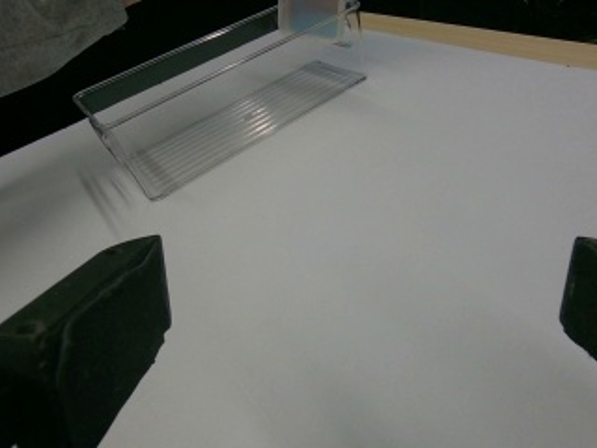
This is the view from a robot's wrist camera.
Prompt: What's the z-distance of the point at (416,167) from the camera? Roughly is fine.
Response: 292 mm

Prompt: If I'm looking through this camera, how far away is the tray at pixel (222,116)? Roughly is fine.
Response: 427 mm

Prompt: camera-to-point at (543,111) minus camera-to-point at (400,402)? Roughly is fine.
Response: 126 mm

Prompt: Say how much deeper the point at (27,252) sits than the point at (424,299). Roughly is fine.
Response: 121 mm

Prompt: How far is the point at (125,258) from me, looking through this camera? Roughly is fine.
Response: 77 mm

